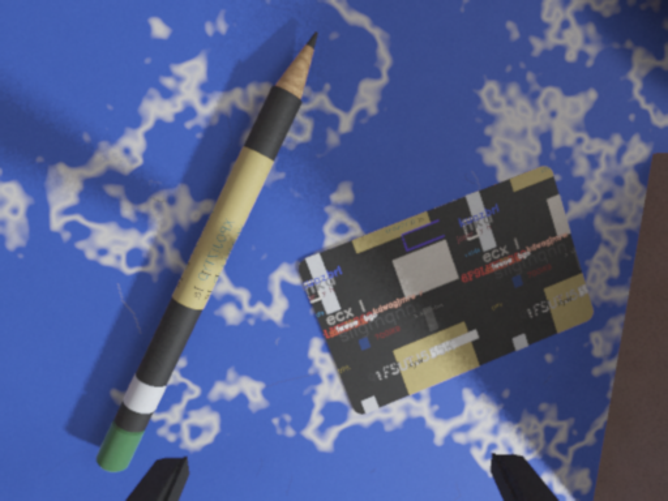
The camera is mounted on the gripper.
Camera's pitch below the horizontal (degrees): 81 degrees
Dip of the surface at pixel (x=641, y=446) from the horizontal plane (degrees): 64 degrees
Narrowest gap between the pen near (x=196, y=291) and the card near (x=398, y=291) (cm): 2.0 cm
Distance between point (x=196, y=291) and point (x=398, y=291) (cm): 6.1 cm
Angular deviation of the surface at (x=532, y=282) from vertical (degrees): 90 degrees
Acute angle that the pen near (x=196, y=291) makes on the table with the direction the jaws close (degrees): 63 degrees
